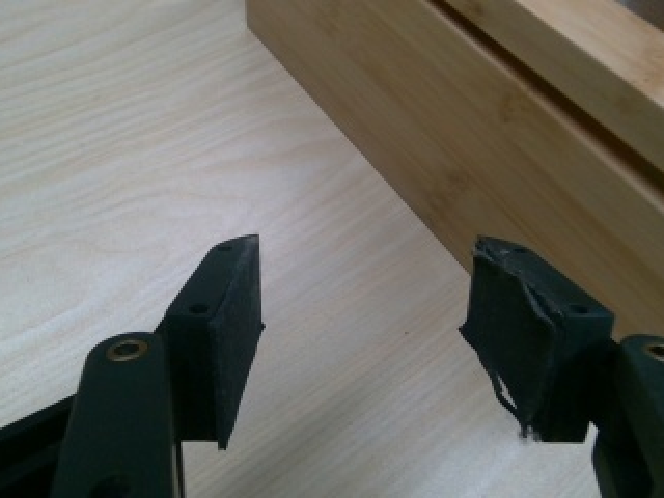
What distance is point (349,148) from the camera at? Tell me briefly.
Somewhere near 197 millimeters.
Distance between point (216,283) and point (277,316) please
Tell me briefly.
About 77 millimeters, straight-line.
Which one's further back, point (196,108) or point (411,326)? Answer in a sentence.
The farther one is point (196,108).
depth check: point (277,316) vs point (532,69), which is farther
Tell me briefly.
Point (277,316).
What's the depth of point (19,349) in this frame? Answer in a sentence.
Point (19,349) sits about 141 millimeters away.
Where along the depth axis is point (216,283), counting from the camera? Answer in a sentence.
I'd say 82 millimeters.
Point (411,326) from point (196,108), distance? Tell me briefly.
About 131 millimeters apart.
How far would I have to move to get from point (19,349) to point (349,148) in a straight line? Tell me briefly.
Around 142 millimeters.
